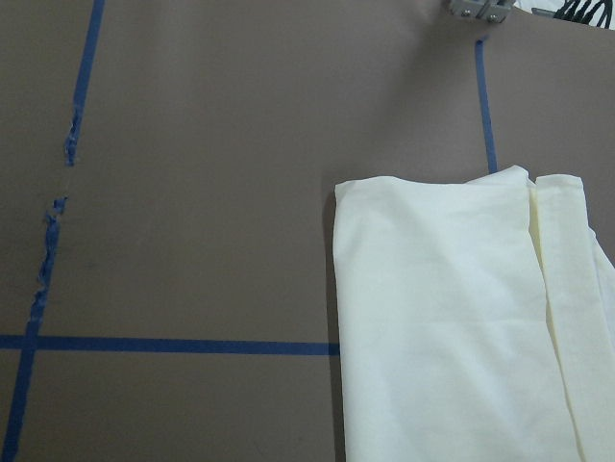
**depth from camera for the point at column 30, row 192
[centimeters] Just the number.**
35.6

**Range to the point at column 4, row 437? [centimeters] Just the number.**
30.2

**Estimate how far from the lens the point at column 488, row 326 is. [centimeters] Just the number.**
39.4

**How far away does the point at column 327, row 125 sit from the point where this was shot? [centimeters] Just the number.**
43.2

**How far are the point at column 405, row 425 and the point at column 4, row 437 from each other? [centimeters] Just the number.**
28.9

**Quick one: depth of the point at column 593, row 54? [centimeters] Just the number.**
54.2

**Please tell me the depth of the point at column 405, row 425 as seen from the camera. [centimeters] Just the number.**
35.2

**From the camera, how far is the point at column 587, row 422? [centimeters] Just the number.**
38.7

